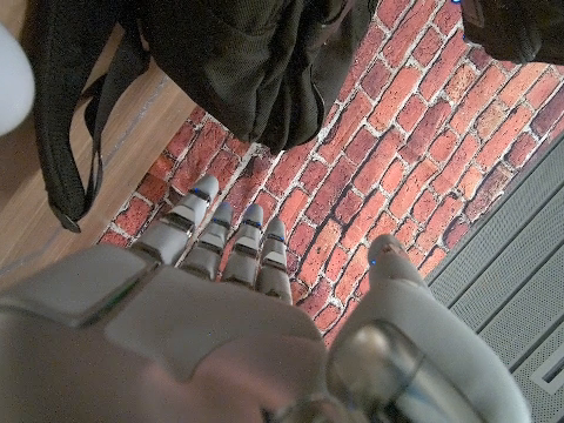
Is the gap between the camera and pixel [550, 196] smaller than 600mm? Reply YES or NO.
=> NO
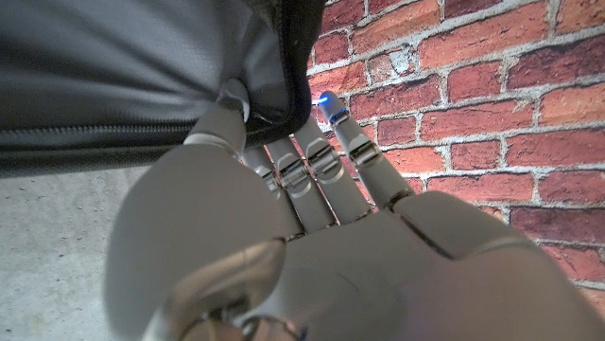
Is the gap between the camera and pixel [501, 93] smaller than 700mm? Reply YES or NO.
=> YES
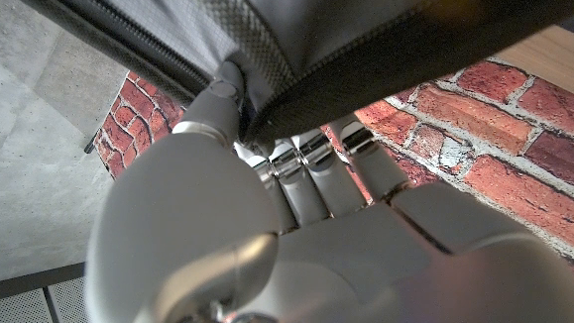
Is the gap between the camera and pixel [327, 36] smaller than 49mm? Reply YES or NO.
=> NO
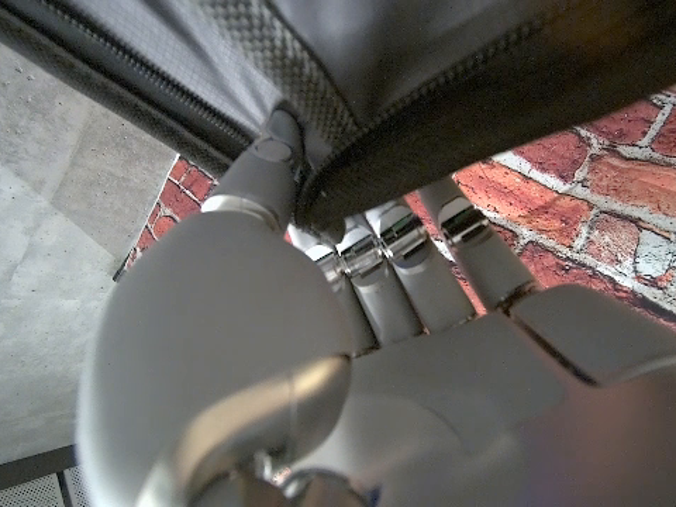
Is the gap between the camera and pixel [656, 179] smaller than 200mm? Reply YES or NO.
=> NO
